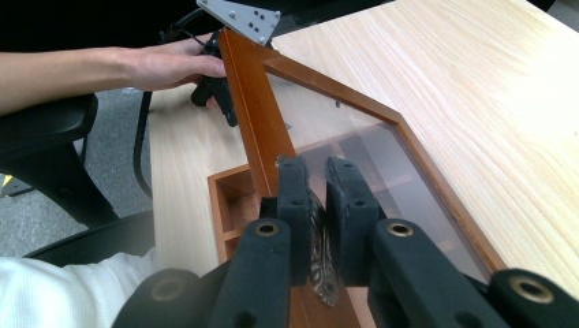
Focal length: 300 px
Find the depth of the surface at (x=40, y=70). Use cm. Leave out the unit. 32.5
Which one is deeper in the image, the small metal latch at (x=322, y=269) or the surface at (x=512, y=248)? surface at (x=512, y=248)
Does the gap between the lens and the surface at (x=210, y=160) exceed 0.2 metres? yes
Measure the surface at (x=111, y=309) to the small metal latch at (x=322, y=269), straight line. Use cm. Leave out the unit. 36.0
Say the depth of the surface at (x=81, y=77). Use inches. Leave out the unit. 13.1
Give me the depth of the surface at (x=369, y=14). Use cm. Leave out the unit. 48.9
